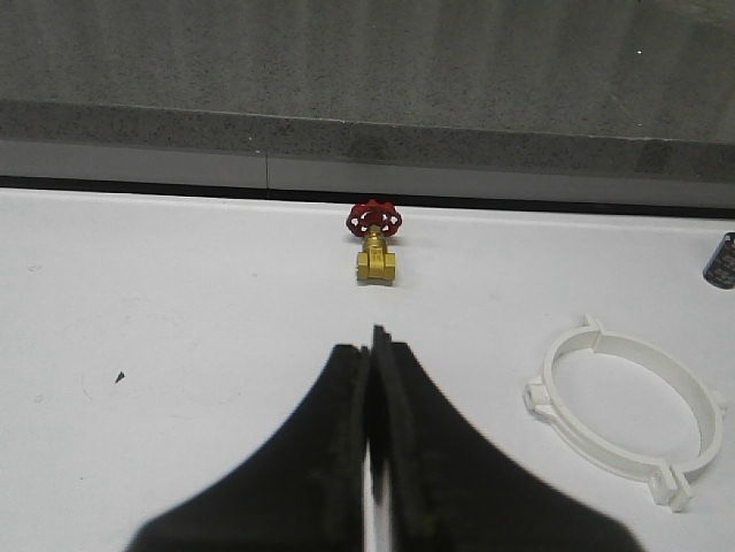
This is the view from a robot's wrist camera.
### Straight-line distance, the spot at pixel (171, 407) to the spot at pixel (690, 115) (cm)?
Approx. 57.4 cm

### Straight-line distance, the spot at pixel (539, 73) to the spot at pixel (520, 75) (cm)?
Approx. 2.7 cm

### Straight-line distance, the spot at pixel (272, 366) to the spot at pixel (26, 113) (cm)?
Approx. 33.4 cm

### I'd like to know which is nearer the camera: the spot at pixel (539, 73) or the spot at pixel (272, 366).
The spot at pixel (272, 366)

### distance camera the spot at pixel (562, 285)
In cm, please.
Approx. 52.0 cm

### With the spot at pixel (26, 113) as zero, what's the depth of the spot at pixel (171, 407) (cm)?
Approx. -12.9 cm

